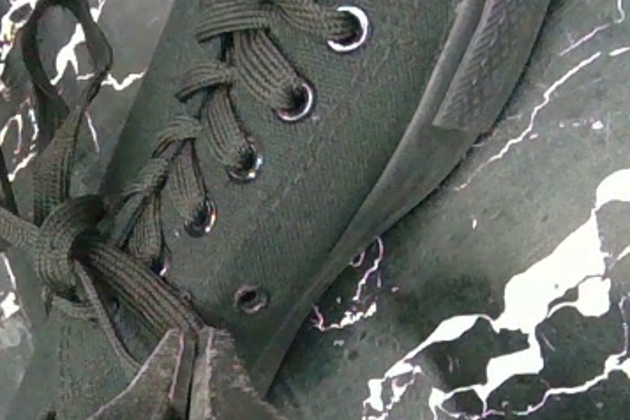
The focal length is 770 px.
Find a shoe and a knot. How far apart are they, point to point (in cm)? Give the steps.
Shoe: at (357, 16), depth ≈ 14.7 cm
Knot: at (71, 221), depth ≈ 18.1 cm
Difference across the image ≈ 7.3 cm
Depth difference = 18.1 - 14.7 = 3.4 cm
Distance = √(difference across the image² + depth difference²) = √(7.3² + 3.4²) = 8.1 cm
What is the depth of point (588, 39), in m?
0.160
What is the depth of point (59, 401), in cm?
19.5
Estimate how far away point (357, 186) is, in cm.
16.0
